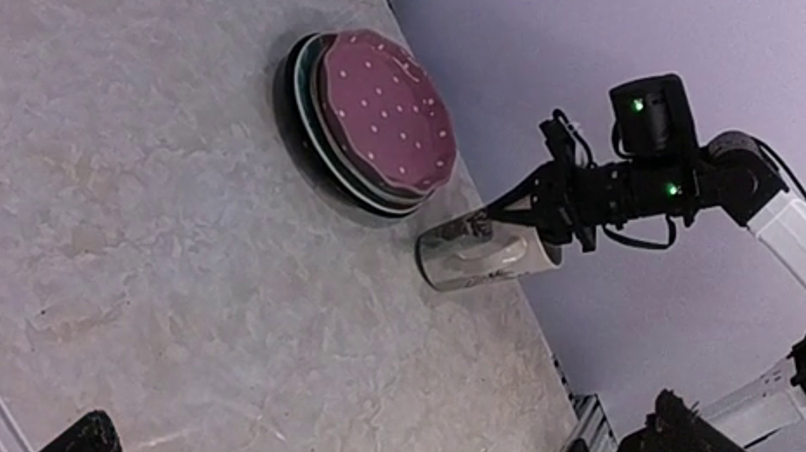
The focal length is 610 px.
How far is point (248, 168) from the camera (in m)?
0.542
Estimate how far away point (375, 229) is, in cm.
64.2
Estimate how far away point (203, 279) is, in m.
0.451
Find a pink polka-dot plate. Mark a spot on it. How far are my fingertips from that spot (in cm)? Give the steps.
Where the fingertips would meet: at (381, 447), depth ≈ 9.4 cm
Pink polka-dot plate: at (385, 109), depth ≈ 66.4 cm
Forward = object depth - fingertip depth = 66.4 - 9.4 = 57.0 cm
Right of the fingertips ≈ 1.1 cm
Down from the fingertips ≈ -8.9 cm
Distance = sqrt(forward^2 + right^2 + down^2) = sqrt(57.0^2 + 1.1^2 + (-8.9)^2) = 57.7 cm
